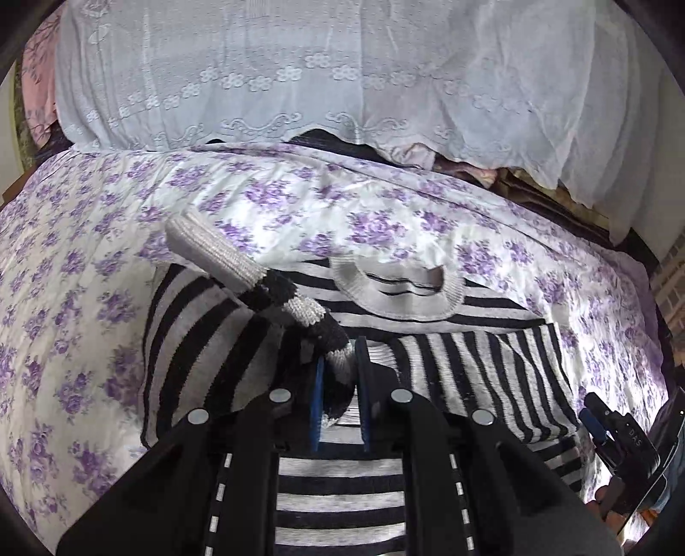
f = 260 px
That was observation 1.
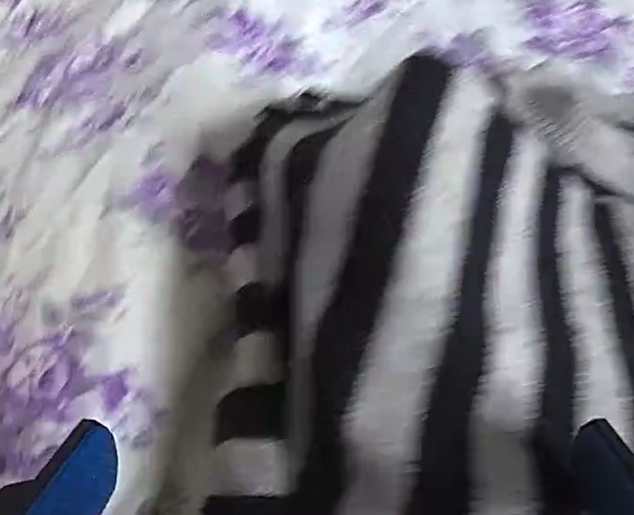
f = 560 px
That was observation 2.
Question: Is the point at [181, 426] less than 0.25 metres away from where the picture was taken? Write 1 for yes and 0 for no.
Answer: 1

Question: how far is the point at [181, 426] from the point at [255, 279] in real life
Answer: Around 0.048 metres, point to point.

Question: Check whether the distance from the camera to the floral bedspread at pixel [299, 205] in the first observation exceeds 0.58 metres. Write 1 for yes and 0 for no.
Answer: 0

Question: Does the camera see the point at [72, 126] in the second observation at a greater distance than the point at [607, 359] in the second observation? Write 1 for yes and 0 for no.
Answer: 1

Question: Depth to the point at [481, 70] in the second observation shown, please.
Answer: Depth: 0.263 metres.

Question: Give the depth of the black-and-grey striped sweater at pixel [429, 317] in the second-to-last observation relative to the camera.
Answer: The depth is 0.265 metres.

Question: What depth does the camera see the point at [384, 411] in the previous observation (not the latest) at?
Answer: 0.071 metres or so.

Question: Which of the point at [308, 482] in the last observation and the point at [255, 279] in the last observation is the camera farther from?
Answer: The point at [255, 279] in the last observation is the more distant one.

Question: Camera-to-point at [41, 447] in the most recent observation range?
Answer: Approximately 0.132 metres.

